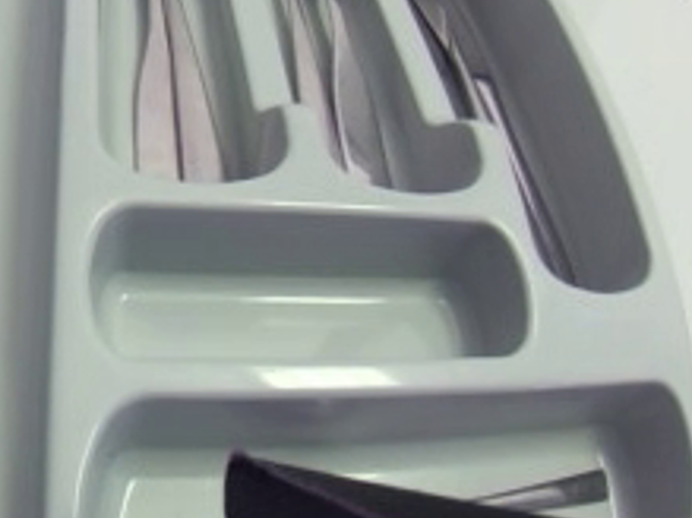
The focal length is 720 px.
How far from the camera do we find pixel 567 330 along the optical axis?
0.689 feet

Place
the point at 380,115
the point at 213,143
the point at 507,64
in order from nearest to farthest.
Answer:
1. the point at 213,143
2. the point at 380,115
3. the point at 507,64

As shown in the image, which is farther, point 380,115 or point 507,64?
point 507,64

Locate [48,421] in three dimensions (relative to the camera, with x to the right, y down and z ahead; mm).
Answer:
(-66, 37, 149)

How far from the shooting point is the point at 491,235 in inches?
8.55

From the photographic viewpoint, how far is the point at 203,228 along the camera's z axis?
192 mm

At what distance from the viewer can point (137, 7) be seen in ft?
0.913

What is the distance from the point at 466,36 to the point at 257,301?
18.7cm

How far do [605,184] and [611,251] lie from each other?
0.024m

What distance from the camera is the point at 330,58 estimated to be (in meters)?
0.292

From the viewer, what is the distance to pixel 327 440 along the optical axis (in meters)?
0.195

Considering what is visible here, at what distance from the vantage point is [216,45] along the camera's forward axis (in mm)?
275

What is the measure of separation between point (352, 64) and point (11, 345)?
177mm

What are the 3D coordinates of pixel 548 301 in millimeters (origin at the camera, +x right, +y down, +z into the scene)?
(62, 12, 212)

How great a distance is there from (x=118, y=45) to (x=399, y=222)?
13.7cm

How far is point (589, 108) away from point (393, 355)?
0.420 feet

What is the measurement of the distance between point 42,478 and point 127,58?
175 mm

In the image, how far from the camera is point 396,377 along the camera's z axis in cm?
18.3

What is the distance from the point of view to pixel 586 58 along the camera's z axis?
0.274 metres

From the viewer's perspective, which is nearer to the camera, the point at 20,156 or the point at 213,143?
the point at 20,156

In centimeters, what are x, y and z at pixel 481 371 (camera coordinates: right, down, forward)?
(3.8, 2.9, 19.4)

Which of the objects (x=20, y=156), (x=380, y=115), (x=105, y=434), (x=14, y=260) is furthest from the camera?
(x=380, y=115)

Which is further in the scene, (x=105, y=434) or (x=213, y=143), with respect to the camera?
(x=213, y=143)
